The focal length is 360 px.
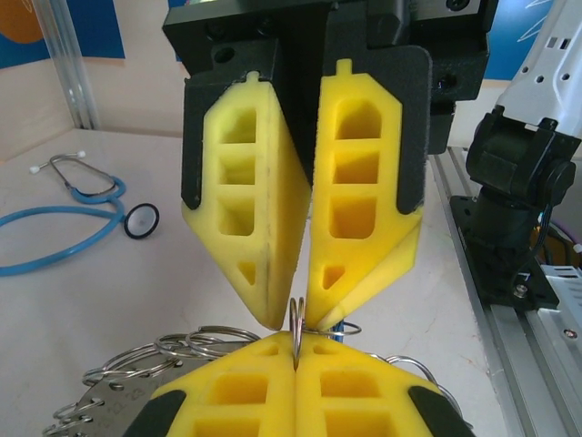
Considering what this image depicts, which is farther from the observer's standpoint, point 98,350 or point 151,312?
point 151,312

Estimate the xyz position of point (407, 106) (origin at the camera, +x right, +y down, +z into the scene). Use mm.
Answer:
(27, -26, 82)

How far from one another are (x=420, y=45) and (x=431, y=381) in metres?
0.249

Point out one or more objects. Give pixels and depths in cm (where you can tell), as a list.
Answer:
- keyring (105, 401)
- stethoscope (141, 221): 43.3 cm
- small split ring (296, 319)

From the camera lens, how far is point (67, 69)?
723 mm

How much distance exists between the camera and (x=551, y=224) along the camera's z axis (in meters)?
0.433

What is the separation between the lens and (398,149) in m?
0.082

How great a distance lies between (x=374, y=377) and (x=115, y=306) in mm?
323

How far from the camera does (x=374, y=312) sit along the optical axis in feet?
1.080

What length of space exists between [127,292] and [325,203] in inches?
12.60

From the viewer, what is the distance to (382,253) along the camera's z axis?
8.1 centimetres

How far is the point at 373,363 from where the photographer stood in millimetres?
72

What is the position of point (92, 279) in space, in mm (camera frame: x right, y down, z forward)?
(-203, 62, 362)

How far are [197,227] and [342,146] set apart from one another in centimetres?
4.3

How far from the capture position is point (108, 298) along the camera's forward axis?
0.341 metres

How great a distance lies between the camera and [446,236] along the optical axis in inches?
16.99

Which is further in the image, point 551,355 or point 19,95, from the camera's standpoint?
point 19,95

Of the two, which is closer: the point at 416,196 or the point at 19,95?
the point at 416,196
